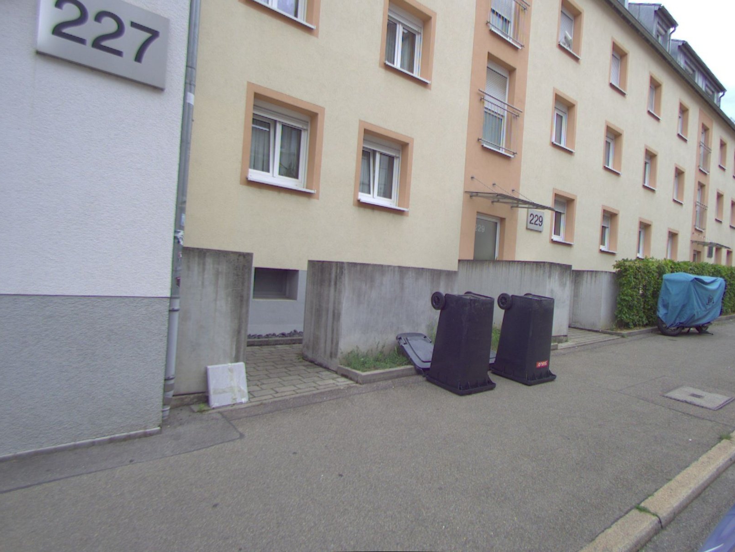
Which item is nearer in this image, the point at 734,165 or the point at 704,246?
the point at 704,246

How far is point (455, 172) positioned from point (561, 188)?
442cm

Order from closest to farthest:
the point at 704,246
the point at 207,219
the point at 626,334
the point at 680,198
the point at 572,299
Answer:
1. the point at 207,219
2. the point at 572,299
3. the point at 626,334
4. the point at 680,198
5. the point at 704,246

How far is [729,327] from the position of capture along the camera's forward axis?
37.6ft

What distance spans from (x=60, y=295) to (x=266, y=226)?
425 cm

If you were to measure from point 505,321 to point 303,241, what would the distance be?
3.60 m

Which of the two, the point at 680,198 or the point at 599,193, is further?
the point at 680,198

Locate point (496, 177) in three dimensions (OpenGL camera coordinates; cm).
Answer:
(309, 226, -1074)

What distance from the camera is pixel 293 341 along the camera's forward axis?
22.9 ft

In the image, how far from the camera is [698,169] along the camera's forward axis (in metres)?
19.5

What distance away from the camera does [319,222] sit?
7854mm

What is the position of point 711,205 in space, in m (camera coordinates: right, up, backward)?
(16.37, 3.23, -20.93)

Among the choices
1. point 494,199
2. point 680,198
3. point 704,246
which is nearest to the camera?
point 494,199

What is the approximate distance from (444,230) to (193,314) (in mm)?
6627

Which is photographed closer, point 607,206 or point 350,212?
point 350,212

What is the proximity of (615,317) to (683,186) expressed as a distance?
12.9 m

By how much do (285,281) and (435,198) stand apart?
3705 millimetres

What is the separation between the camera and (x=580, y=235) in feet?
43.9

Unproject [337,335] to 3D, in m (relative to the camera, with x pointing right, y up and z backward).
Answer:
(-0.35, -0.68, -5.41)

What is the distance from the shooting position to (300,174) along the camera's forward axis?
311 inches

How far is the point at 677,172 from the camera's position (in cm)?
1807

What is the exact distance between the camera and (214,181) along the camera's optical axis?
265 inches

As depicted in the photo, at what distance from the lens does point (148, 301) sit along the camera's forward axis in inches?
136
